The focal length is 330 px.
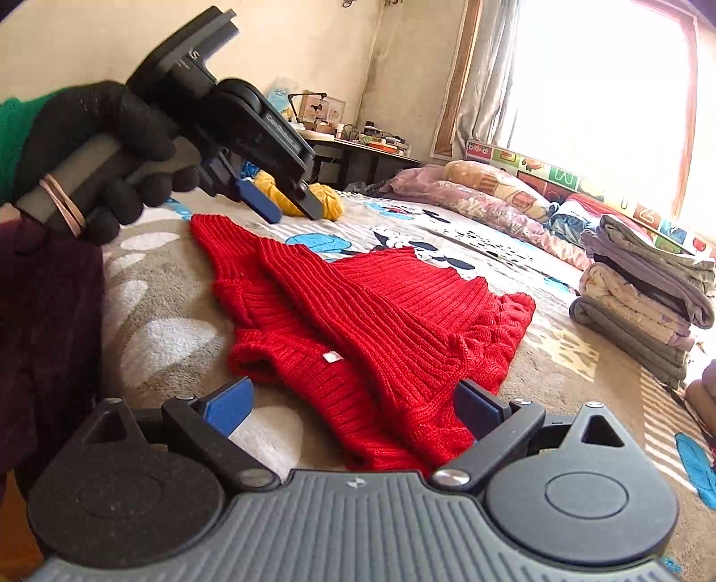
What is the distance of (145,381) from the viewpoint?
192 mm

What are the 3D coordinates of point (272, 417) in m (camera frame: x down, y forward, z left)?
(0.069, 0.190, 0.049)

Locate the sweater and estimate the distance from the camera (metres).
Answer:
(381, 313), 0.275 metres

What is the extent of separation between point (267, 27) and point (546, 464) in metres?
2.23

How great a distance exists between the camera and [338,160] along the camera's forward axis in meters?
2.35

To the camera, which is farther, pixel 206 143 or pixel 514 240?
pixel 514 240

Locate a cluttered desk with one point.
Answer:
(358, 139)

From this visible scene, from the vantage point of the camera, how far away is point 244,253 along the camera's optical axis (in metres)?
0.37

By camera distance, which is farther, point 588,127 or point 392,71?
point 392,71

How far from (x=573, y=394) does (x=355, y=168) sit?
2.37 m

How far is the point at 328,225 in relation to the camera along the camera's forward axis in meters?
0.61

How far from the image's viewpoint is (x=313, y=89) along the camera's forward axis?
1887 millimetres

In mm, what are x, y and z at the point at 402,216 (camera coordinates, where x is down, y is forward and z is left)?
(-249, 945, -141)

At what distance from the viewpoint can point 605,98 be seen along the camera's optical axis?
1.15 meters

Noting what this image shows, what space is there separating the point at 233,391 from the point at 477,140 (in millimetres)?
1975

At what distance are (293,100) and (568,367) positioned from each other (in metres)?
2.09

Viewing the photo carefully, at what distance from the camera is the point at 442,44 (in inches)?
67.21

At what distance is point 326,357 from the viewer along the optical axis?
21.6cm

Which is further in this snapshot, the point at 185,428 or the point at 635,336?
the point at 635,336
